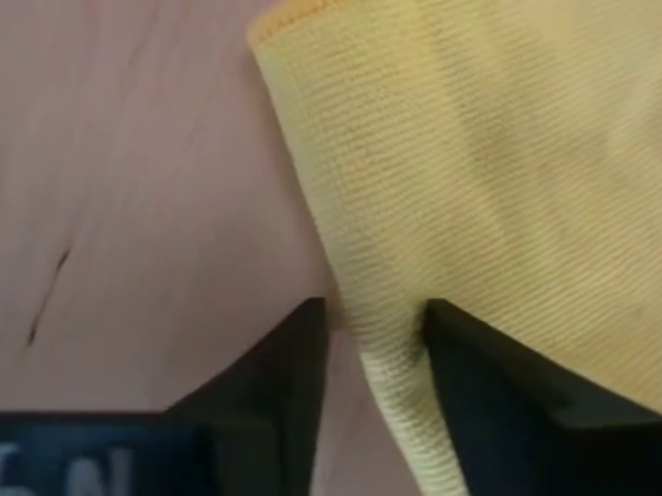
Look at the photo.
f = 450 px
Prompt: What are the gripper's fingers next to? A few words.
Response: The edge of a cloth

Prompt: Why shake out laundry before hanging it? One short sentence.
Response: Shaking it out helps reduce wrinkles as it dries.

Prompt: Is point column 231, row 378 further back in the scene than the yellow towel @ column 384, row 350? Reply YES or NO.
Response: NO

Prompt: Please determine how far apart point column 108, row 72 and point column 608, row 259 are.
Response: approx. 0.126 m

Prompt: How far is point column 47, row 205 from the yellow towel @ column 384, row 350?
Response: approx. 0.074 m

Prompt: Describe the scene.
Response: A yellow ribbed cloth lies on a pale, pinkish surface with a few dark marks. Two black gripper fingers reach in from the bottom, near the cloth's edge. A dark blue object with blurry pale markings is at the lower left.

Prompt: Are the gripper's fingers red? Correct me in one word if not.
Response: Black

